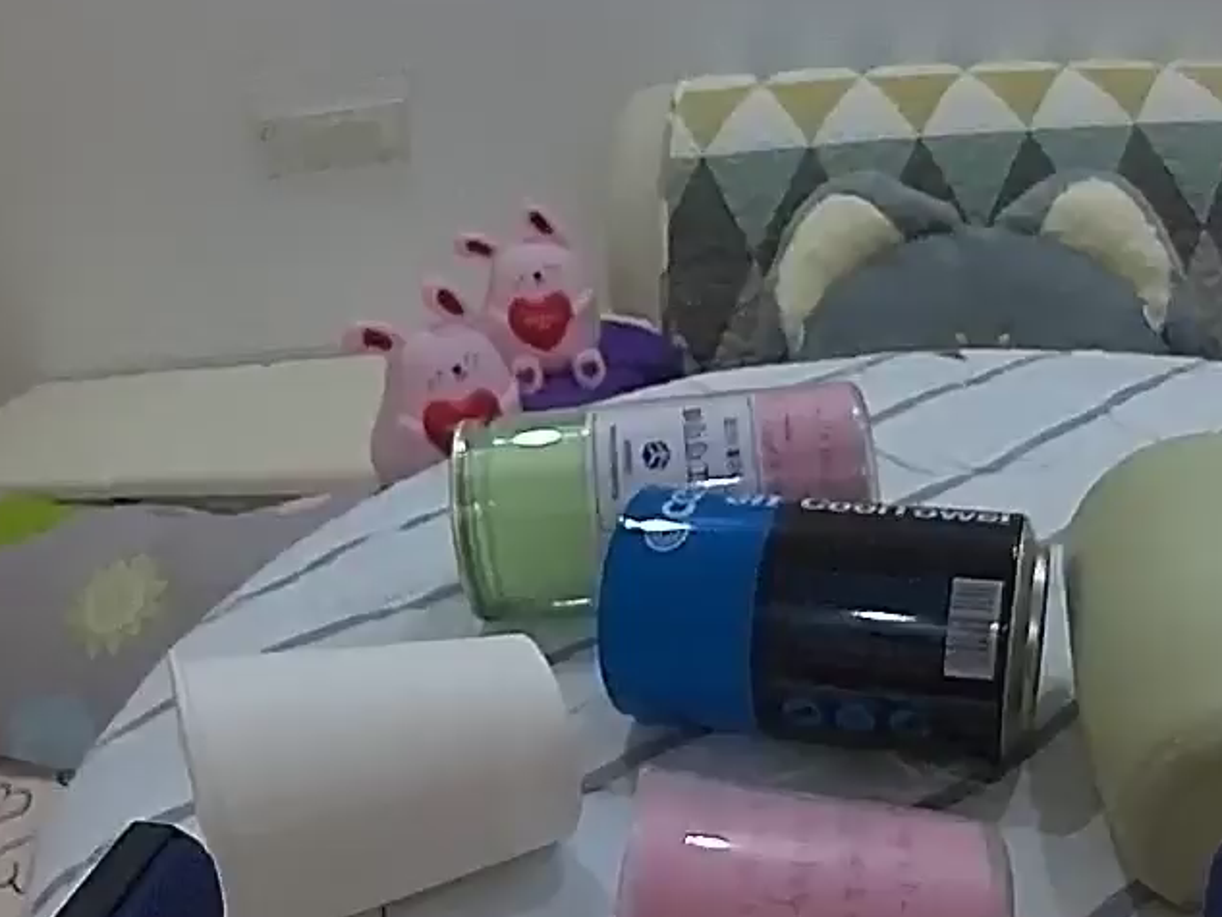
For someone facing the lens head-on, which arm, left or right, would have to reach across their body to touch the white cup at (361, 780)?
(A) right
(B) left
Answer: (B) left
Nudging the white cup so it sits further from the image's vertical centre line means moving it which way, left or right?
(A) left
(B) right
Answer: (A) left
